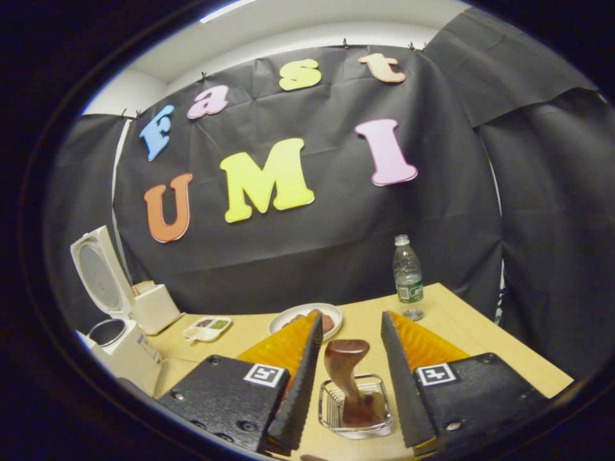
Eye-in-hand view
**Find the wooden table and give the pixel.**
x=483, y=346

